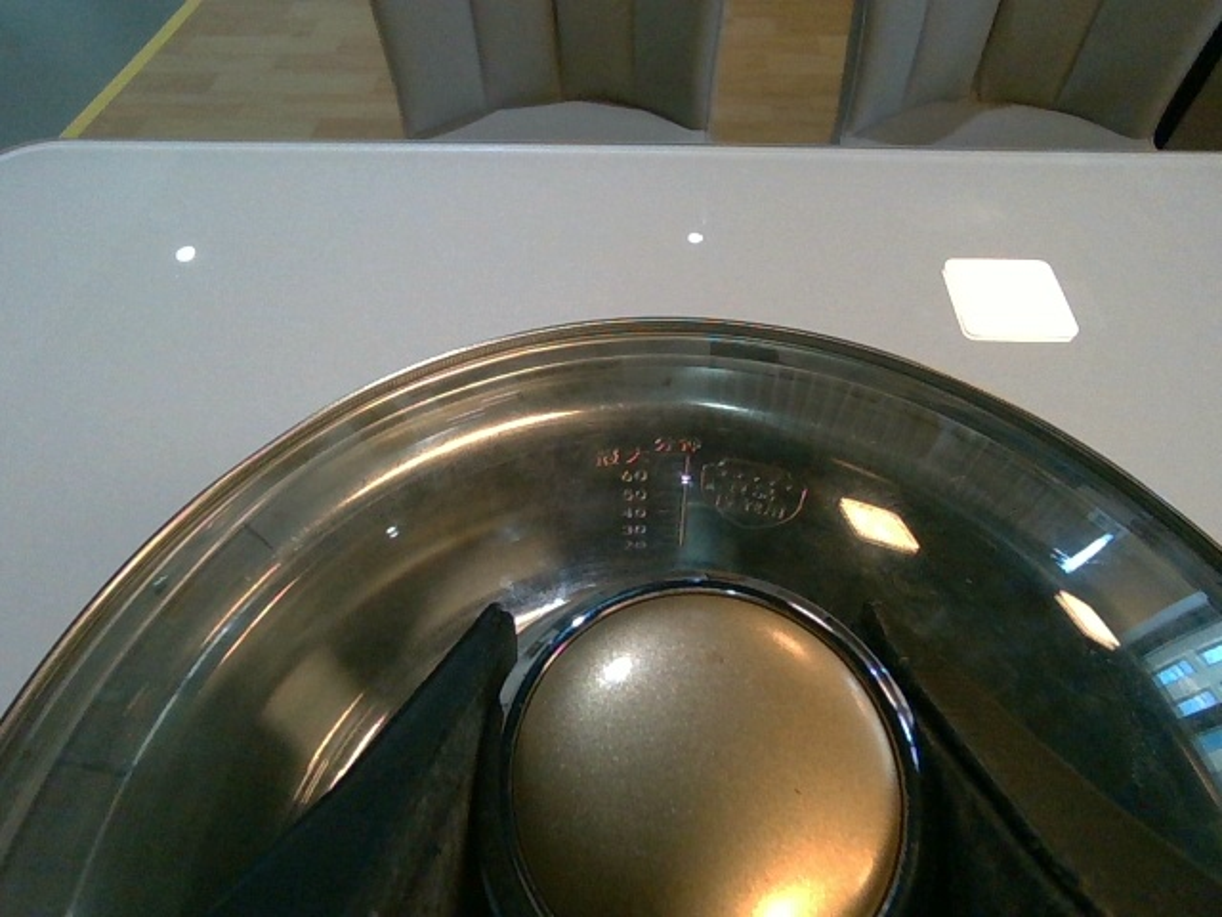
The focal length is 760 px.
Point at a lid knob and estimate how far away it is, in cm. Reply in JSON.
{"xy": [699, 765], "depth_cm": 7.6}
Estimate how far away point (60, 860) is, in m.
0.127
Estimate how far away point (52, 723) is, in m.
0.133
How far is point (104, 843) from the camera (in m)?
0.133
